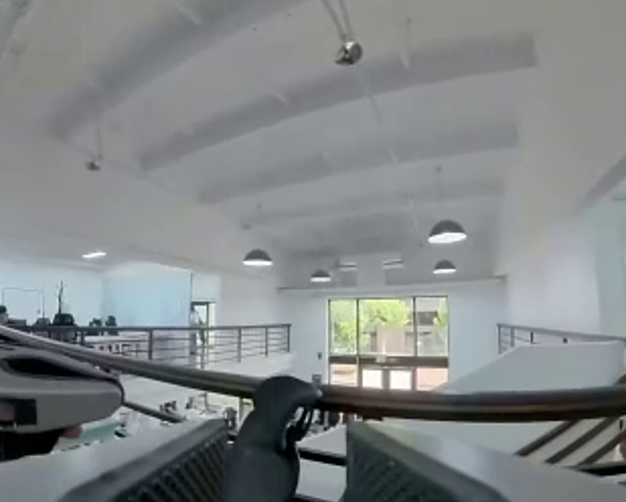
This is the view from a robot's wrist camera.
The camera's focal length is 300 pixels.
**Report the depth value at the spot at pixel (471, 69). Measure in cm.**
~275.4 centimetres

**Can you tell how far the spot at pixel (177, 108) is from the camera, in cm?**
~328.4 centimetres

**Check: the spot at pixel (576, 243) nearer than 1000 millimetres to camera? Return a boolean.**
False

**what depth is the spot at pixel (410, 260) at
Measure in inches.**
~237.1 inches

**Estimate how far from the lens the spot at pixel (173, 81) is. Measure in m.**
~2.846 metres

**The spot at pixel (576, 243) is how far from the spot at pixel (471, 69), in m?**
~2.026 metres

